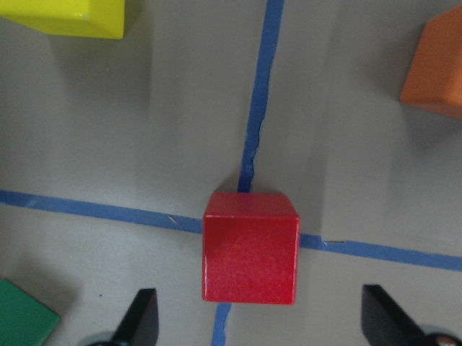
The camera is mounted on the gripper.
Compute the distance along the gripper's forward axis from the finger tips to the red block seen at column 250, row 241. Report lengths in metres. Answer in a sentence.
The approach depth from the fingertips to the red block seen at column 250, row 241 is about 0.011 meters.
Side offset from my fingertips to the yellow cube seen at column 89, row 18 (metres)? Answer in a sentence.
The left-right offset of the yellow cube seen at column 89, row 18 with respect to the end effector is 0.081 meters to the left.
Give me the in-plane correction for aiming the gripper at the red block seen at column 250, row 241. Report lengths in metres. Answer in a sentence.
Lining up the fingers on the red block seen at column 250, row 241 means moving them 0.003 meters to the left and 0.023 meters up.
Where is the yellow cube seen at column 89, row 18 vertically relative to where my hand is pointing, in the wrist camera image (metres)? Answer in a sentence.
For the arm to point straight at the yellow cube seen at column 89, row 18, its up/down shift in the gripper's own frame is 0.132 meters up.
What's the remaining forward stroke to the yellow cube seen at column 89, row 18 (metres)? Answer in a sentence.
Along the gripper's pointing direction, the yellow cube seen at column 89, row 18 lies ahead of the fingertips by 0.012 meters.
